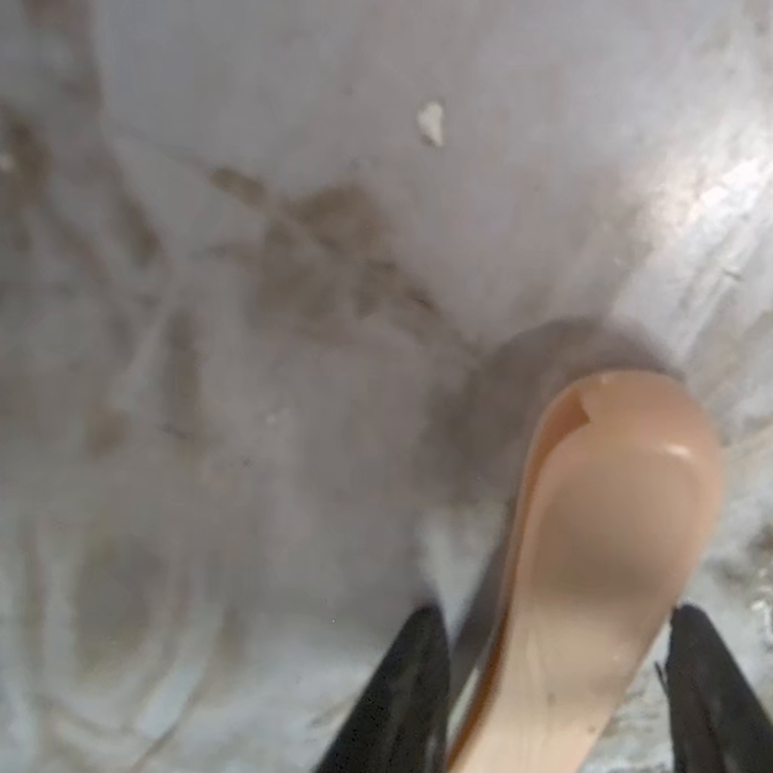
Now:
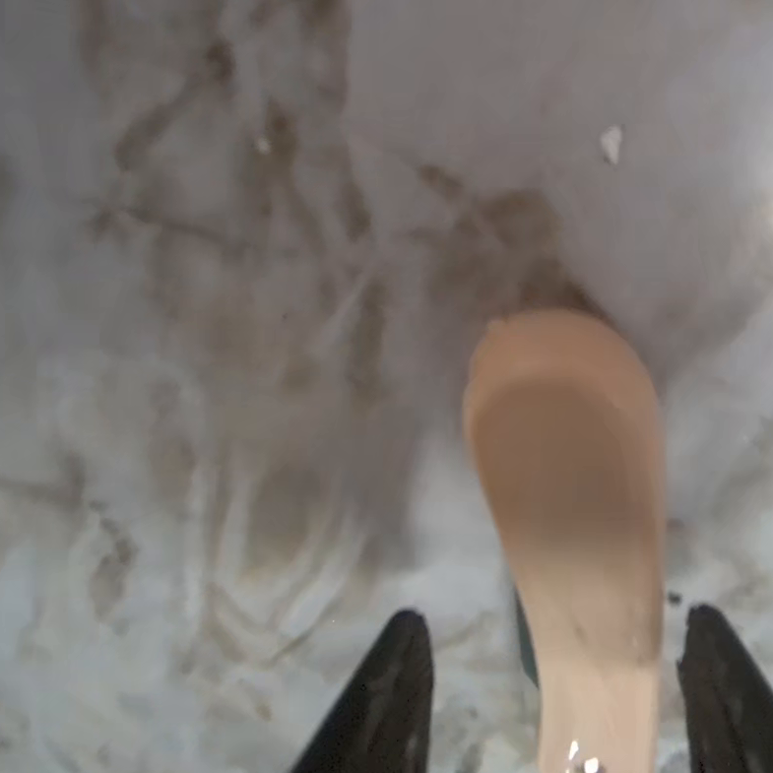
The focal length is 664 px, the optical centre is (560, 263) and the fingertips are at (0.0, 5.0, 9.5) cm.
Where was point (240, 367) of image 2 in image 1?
[27, 435]
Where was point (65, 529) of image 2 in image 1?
out of view
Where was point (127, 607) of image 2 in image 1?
out of view
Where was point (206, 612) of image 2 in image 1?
[42, 730]
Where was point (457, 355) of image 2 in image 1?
[294, 385]
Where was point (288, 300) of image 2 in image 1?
[72, 347]
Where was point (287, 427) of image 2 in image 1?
[101, 498]
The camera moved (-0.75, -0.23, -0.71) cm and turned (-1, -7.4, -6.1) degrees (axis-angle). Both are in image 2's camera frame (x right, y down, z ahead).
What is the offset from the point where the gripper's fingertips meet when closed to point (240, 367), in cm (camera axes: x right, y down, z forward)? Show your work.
Match in image 1: (27, 435)
Lens distortion: small
Without the rotation = (27, 435) rotated by (1, 7.4, 6.1) degrees = (144, 360)
Disparity in x = 144 − 240 = -96 px
Pixels from centre = 144 − 560 = -416 px
Depth = (focal length × move right − pixels from centre × move ahead) / disparity = (664 × (-0.75) − (-416) × (-0.71)) / (-96) = (-498 − 295.36) / (-96) = -793.36 / (-96) = 8.3 cm
Right of the camera = (x − centre x) × depth / focal length = (240 − 560) × 8.3 / 664 = -4.0 cm
Down from the camera = (y − centre y) × depth / focal length = (367 − 263) × 8.3 / 664 = 1.3 cm
From the fingertips = (right, down, depth) − fingertips = (-4.0, 1.3, 8.3) − (0.0, 5.0, 9.5) = (-4.0, -3.7, -1.2) cm
Is that point where the fingertips would close? no
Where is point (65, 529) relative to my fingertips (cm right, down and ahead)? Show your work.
Match in image 1: out of view, so can't triangulate
Depth by eye ≈ 9.9 cm
Right of the camera ≈ -7.4 cm
Down from the camera ≈ 3.7 cm
From the fingertips = (right, down, depth) − fingertips = (-7.4, 3.7, 9.9) − (0.0, 5.0, 9.5) = (-7.4, -1.3, 0.4) cm
Is that point where the fingertips would close? no
